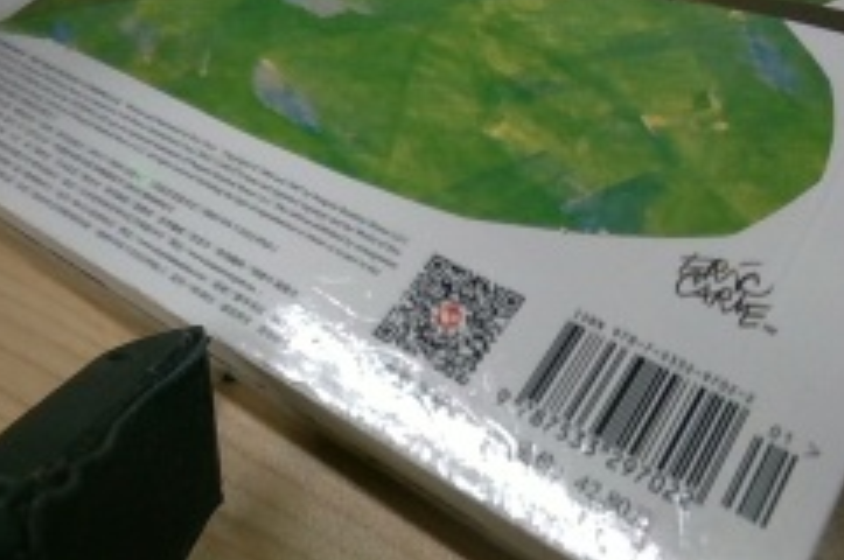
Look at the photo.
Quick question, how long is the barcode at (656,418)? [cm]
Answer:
approx. 2.1 centimeters
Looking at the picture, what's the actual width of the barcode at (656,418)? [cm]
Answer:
approx. 1.1 centimeters
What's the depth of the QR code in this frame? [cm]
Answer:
approx. 9.1 centimeters
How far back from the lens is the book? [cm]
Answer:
approx. 10.9 centimeters
